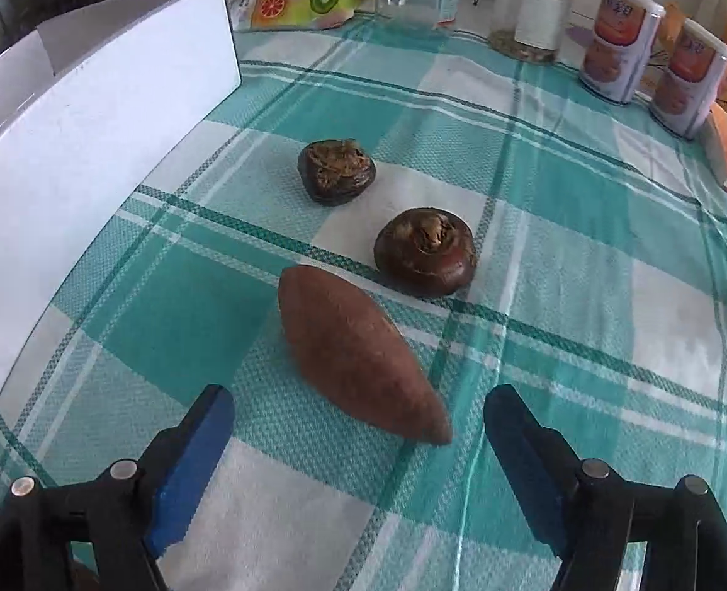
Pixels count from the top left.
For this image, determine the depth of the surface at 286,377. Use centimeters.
I'd estimate 15.0 centimeters.
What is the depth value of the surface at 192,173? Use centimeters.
Its depth is about 20.9 centimeters.
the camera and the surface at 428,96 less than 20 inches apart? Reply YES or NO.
YES.
